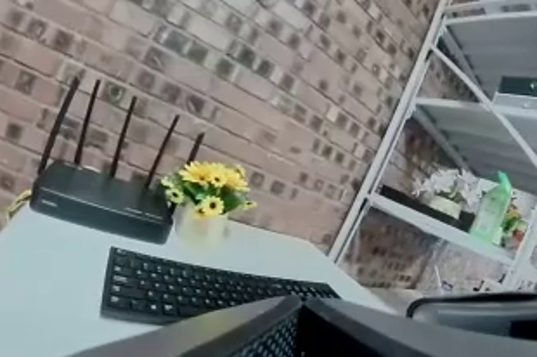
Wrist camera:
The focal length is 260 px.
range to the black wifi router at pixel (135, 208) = 42.5cm.
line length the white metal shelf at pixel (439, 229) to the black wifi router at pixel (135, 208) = 78.6cm.
